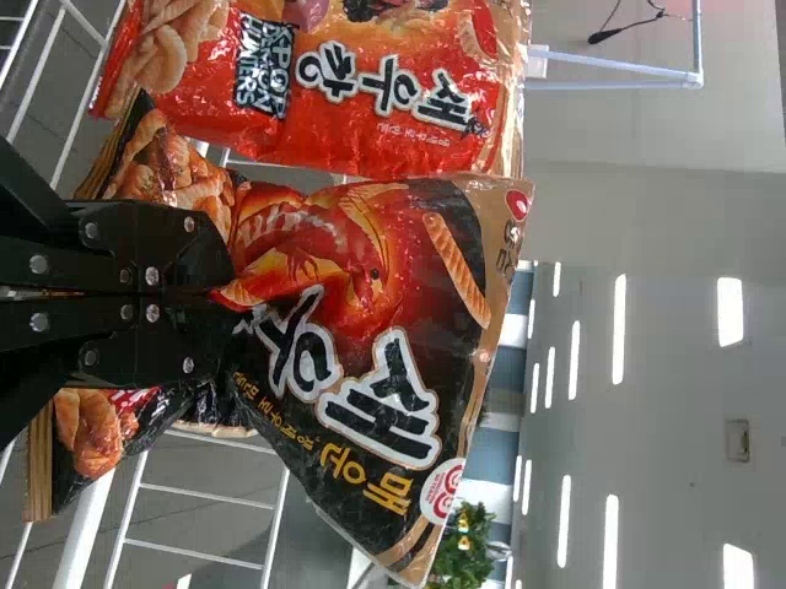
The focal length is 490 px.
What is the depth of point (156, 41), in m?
0.225
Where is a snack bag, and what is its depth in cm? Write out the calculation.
Location: (386, 88)
Edge pixels: (100, 88), (520, 88)
Size in the image = 520 − 100 = 420 px
True size ≈ 20.5 cm
Distance from the camera = focal length × true size ÷ size in the image = 490 × 20.5 ÷ 420 = 23.9 cm
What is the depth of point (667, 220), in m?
1.516
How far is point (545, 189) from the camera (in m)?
1.468
